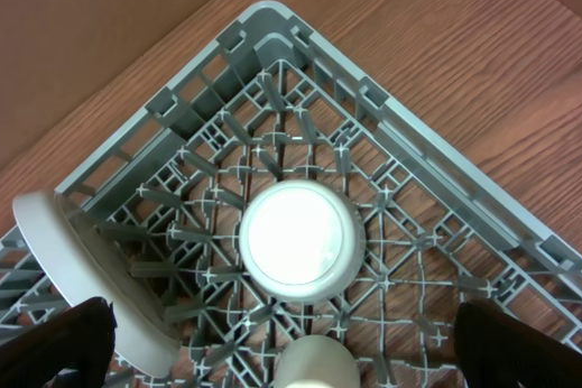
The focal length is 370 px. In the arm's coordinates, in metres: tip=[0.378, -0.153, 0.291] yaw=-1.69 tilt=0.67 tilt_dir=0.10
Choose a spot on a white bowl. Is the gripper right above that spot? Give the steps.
White bowl: pixel (301, 241)
Where the gripper would land: (326, 283)
Offset right in the image ≈ -0.020 m
Offset up in the image ≈ 0.033 m
Image right, in the arm's axes = (cos(yaw), sin(yaw)) = (cos(-1.69), sin(-1.69)) = (-0.119, -0.993)
Image up, in the arm's axes = (-sin(yaw), cos(yaw)) = (0.993, -0.119)
Move = offset right × image right + offset up × image up = -0.020 × (-0.119, -0.993) + 0.033 × (0.993, -0.119) = (0.035, 0.016) m
Goal = tip + move = (0.378, -0.153) + (0.035, 0.016) = (0.413, -0.137) m
Length of the move = √(0.035² + 0.016²) = 0.038 m
Lined up (within 0.02 m)? 0.038 ≥ 0.02, so no
